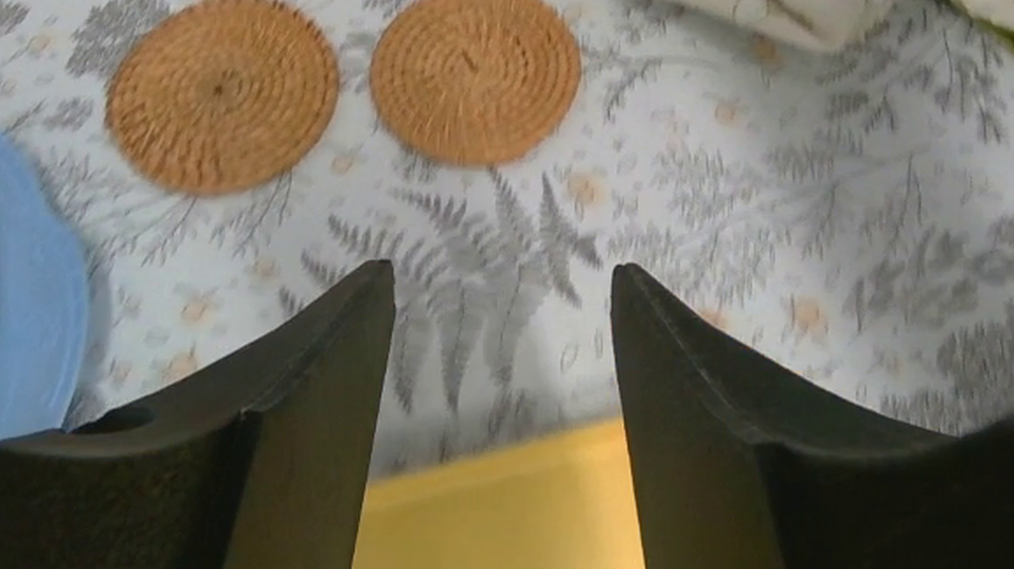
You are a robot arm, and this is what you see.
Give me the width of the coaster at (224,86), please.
It's about 0.105 m across.
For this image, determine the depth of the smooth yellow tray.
It's roughly 0.270 m from the lens.
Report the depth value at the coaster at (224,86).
The camera is 0.353 m from the coaster at (224,86).
